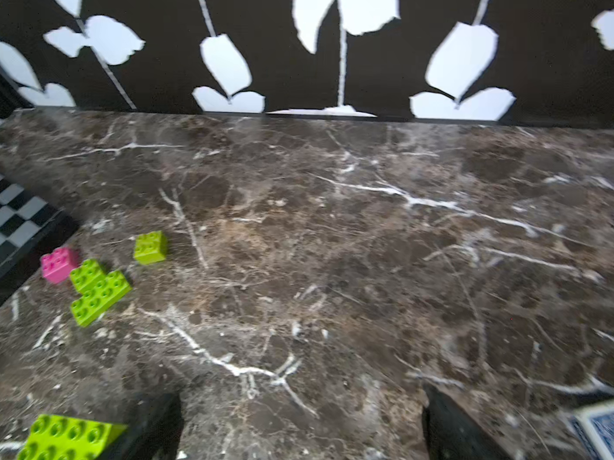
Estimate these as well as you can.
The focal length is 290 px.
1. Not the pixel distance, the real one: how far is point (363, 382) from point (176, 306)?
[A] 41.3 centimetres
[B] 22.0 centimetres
[B]
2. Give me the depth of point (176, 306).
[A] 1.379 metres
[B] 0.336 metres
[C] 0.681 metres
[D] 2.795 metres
[B]
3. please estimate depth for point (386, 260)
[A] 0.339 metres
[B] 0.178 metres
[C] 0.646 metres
[A]
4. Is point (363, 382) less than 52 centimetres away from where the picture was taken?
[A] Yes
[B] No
[A]
